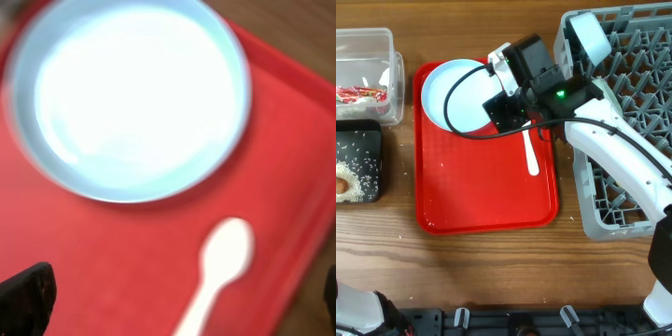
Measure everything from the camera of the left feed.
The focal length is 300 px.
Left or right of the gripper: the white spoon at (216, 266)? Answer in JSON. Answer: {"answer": "right"}
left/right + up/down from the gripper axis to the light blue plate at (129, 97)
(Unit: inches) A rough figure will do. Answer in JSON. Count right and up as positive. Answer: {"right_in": -2, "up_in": 1}
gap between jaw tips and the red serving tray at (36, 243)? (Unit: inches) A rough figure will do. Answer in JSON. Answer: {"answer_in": 7}
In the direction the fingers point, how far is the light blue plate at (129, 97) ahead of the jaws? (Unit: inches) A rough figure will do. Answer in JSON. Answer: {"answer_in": 7}
